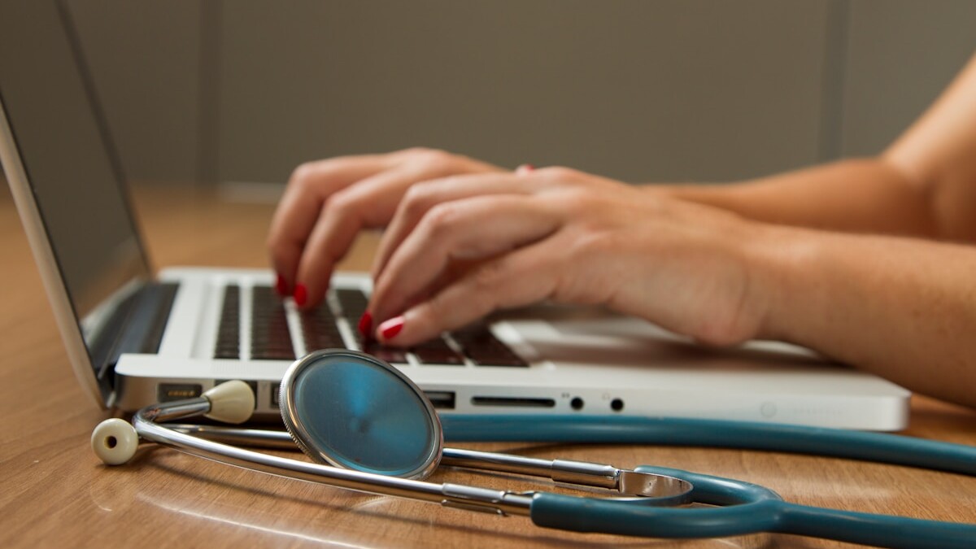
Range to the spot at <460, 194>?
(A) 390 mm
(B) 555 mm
(B) 555 mm
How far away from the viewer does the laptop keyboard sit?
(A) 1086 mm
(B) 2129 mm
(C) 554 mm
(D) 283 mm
(C) 554 mm
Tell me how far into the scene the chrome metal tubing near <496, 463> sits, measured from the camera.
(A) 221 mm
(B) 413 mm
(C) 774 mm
(B) 413 mm
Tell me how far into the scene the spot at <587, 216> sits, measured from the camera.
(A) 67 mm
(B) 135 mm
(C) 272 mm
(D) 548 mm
(D) 548 mm
